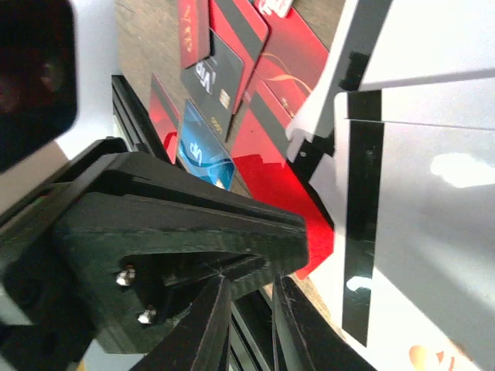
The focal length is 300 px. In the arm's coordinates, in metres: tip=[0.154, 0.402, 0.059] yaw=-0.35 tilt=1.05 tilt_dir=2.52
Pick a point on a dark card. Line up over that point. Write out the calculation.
Dark card: pixel (216, 69)
Spot straight below the gripper: (346, 263)
Gap right in the image ≈ -0.102 m
Gap up in the image ≈ 0.085 m
Image right, in the arm's axes = (cos(yaw), sin(yaw)) = (cos(-0.35), sin(-0.35)) = (0.939, -0.343)
Image up, in the arm's axes = (-sin(yaw), cos(yaw)) = (0.343, 0.939)
Move = gap right × image right + gap up × image up = -0.102 × (0.939, -0.343) + 0.085 × (0.343, 0.939) = (-0.067, 0.115) m
Target = tip + move = (0.154, 0.402) + (-0.067, 0.115) = (0.087, 0.517) m
Distance to move = √((-0.067)² + 0.115²) = 0.133 m
Lined up to begin with (within 0.02 m)? 0.133 ≥ 0.02, so no
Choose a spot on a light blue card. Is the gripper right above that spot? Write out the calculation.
Light blue card: pixel (203, 147)
Spot straight below the gripper: (346, 263)
Gap right in the image ≈ -0.134 m
Gap up in the image ≈ 0.036 m
Image right, in the arm's axes = (cos(yaw), sin(yaw)) = (cos(-0.35), sin(-0.35)) = (0.939, -0.343)
Image up, in the arm's axes = (-sin(yaw), cos(yaw)) = (0.343, 0.939)
Move = gap right × image right + gap up × image up = -0.134 × (0.939, -0.343) + 0.036 × (0.343, 0.939) = (-0.113, 0.080) m
Target = tip + move = (0.154, 0.402) + (-0.113, 0.080) = (0.041, 0.482) m
Distance to move = √((-0.113)² + 0.080²) = 0.138 m
Lined up (within 0.02 m)? 0.138 ≥ 0.02, so no
